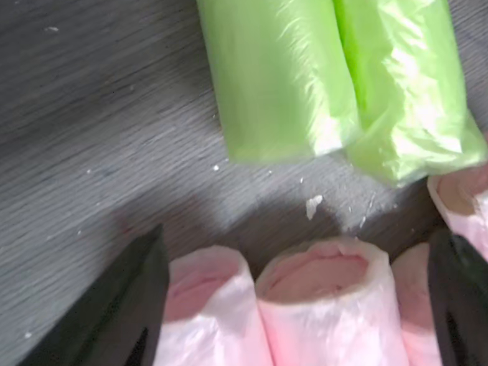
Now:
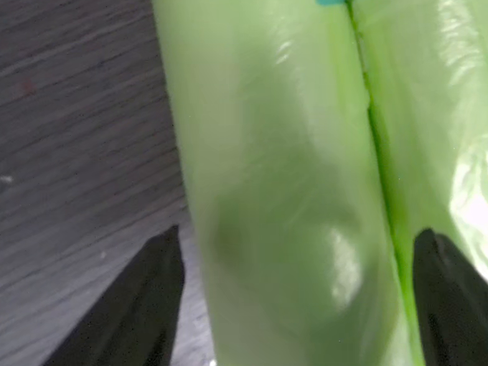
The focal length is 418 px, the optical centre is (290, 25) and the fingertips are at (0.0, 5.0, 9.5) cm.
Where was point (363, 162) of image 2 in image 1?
out of view
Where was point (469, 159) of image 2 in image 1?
out of view
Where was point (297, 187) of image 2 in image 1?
[283, 12]
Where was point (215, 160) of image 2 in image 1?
out of view
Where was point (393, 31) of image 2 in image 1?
out of view
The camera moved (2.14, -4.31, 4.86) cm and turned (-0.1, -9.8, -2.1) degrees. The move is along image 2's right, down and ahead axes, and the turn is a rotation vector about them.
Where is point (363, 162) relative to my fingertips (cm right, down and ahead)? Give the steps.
Same point in image 1: out of view, so can't triangulate
Depth by eye ≈ 9.5 cm
Right of the camera ≈ 1.7 cm
Down from the camera ≈ 2.9 cm
From the fingertips = (right, down, depth) − fingertips = (1.7, 2.9, 9.5) − (0.0, 5.0, 9.5) = (1.7, -2.1, 0.0) cm
Between the fingers? no
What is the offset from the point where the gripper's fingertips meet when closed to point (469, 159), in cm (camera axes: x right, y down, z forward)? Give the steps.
Same point in image 1: out of view, so can't triangulate
Depth by eye ≈ 9.5 cm
Right of the camera = (x − centre x) × depth ÷ focal length = (469 − 290) × 9.5 ÷ 418 = 4.1 cm
Down from the camera = (y − centre y) × depth ÷ focal length = (159 − 25) × 9.5 ÷ 418 = 3.0 cm
From the fingertips = (right, down, depth) − fingertips = (4.1, 3.0, 9.5) − (0.0, 5.0, 9.5) = (4.1, -2.0, 0.0) cm
Between the fingers? no
